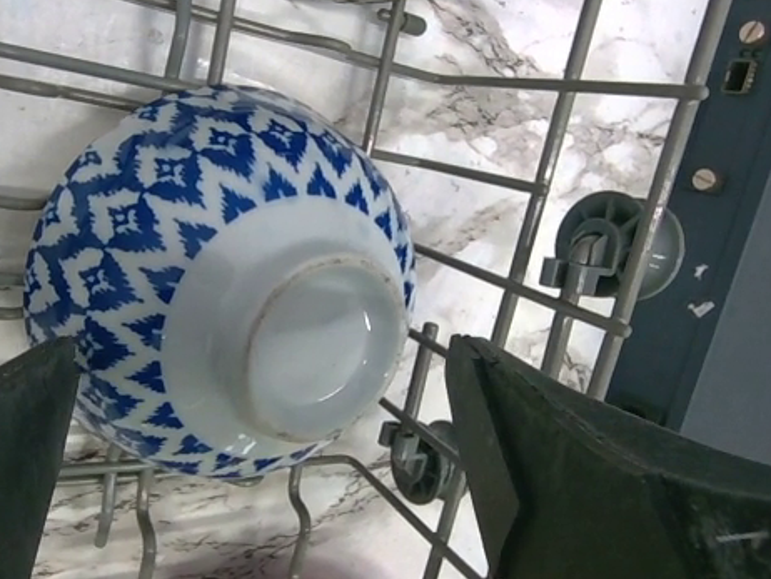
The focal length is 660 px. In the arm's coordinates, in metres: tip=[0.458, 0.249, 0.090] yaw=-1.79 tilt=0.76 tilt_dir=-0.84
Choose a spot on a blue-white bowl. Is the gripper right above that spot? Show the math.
Blue-white bowl: pixel (224, 256)
Going straight down, the gripper lands at: (264, 355)
Offset right in the picture: about -0.006 m
Offset up in the picture: about 0.022 m
Picture right, in the arm's axes = (cos(yaw), sin(yaw)) = (cos(-1.79), sin(-1.79)) = (-0.217, -0.976)
Picture up, in the arm's axes = (-sin(yaw), cos(yaw)) = (0.976, -0.217)
Move = offset right * picture right + offset up * picture up = -0.006 * (-0.217, -0.976) + 0.022 * (0.976, -0.217) = (0.023, 0.001) m
Target = tip + move = (0.458, 0.249) + (0.023, 0.001) = (0.481, 0.250) m
Distance to move = sqrt(0.023^2 + 0.001^2) = 0.023 m
Lined up (within 0.02 m)? 0.023 >= 0.02, so no
